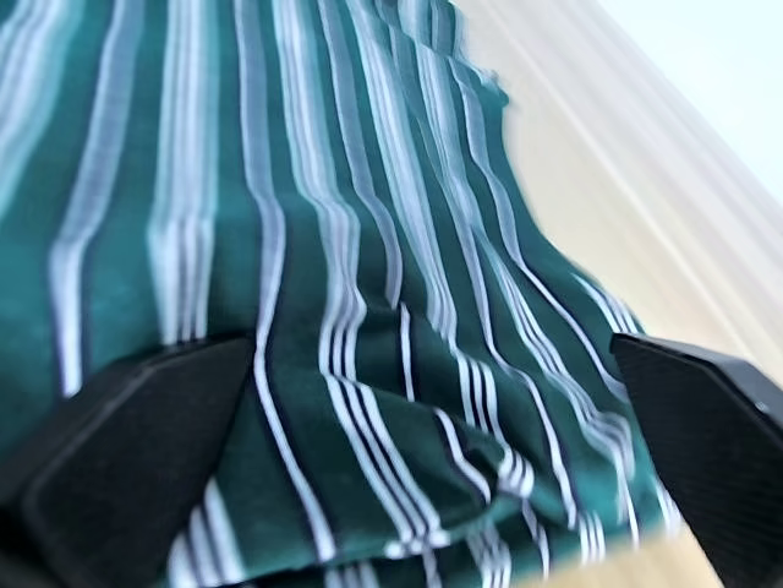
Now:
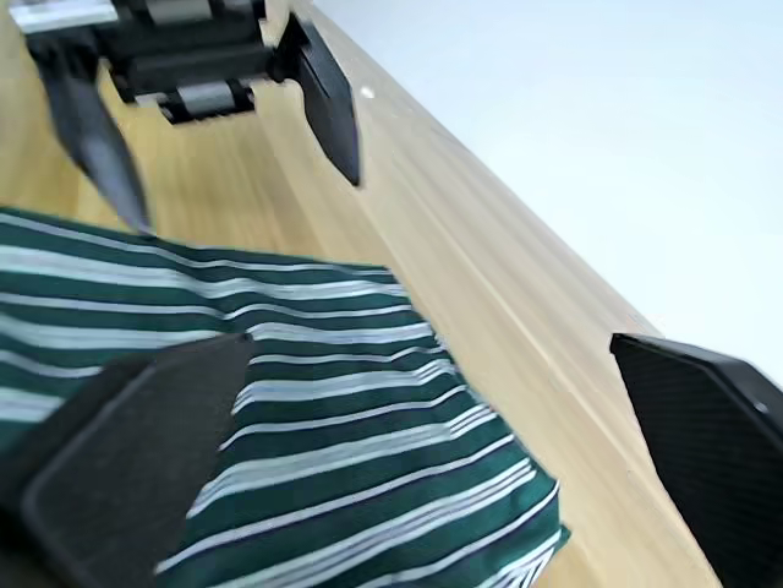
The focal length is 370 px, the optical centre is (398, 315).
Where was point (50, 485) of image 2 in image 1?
on the gripper
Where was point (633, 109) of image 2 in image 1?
out of view
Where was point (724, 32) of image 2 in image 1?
out of view
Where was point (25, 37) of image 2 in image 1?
out of view
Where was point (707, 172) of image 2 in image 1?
out of view
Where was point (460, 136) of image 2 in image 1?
out of view
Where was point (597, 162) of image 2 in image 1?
out of view
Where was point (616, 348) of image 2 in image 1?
on the gripper
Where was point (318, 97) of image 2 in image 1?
out of view
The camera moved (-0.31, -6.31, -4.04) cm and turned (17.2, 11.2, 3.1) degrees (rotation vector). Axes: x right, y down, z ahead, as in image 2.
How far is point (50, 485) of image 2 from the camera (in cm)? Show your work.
Same point in image 1: it moves with the camera, so can't triangulate
Depth by eye ≈ 4.3 cm
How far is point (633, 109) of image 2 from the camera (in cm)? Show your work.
Same point in image 1: out of view, so can't triangulate
Depth by eye ≈ 55.7 cm
